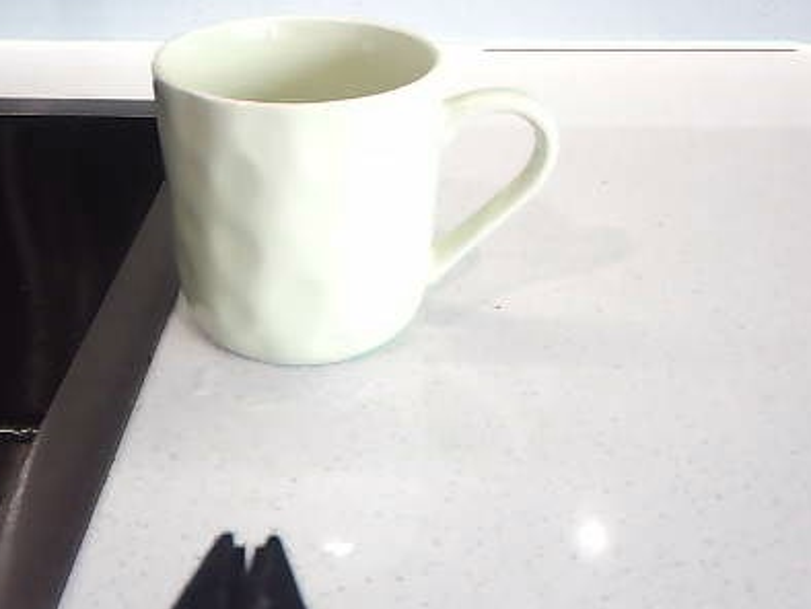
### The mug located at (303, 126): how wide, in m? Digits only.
0.122

